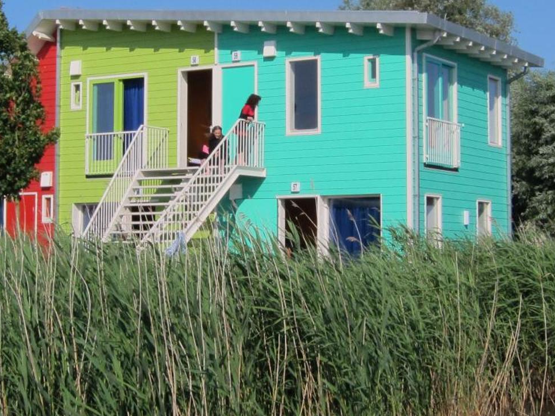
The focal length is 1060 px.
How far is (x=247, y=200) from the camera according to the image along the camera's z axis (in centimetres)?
2123

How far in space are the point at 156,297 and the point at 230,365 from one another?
83 cm

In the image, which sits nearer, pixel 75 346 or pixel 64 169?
pixel 75 346

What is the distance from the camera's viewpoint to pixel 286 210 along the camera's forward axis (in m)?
21.0

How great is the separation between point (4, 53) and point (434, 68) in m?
8.65

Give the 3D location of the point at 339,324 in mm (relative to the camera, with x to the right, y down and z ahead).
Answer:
(573, 1064, 9795)

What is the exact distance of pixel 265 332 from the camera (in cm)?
953

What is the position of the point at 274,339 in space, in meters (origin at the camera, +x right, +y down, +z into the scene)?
(-0.03, 1.17, 9.53)

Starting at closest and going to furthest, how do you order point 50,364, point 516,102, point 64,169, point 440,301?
point 50,364 → point 440,301 → point 64,169 → point 516,102

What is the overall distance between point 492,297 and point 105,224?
31.2ft

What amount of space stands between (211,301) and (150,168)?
12.8 m

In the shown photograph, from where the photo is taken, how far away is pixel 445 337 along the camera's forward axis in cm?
1145

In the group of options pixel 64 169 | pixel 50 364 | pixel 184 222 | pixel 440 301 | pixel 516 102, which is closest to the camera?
pixel 50 364

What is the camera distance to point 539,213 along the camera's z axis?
104 feet

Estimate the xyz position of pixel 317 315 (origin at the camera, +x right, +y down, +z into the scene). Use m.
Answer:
(0.36, 0.97, 9.66)

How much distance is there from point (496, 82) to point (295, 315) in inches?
619

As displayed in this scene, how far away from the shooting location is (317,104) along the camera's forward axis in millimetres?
20714

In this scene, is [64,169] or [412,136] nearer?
[412,136]

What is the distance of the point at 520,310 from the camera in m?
13.5

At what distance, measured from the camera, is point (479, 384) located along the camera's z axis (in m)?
11.8

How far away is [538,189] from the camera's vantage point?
32.4m

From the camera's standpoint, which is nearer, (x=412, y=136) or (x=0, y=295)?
(x=0, y=295)

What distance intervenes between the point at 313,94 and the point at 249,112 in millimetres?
1325
